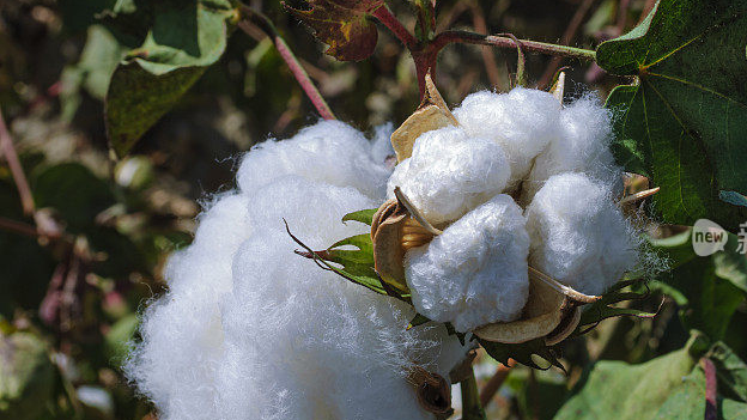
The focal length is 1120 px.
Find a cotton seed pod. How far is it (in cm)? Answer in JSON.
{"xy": [417, 229], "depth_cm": 29.2}
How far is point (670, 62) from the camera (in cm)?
32.3
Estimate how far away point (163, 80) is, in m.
0.424
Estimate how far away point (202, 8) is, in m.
0.428
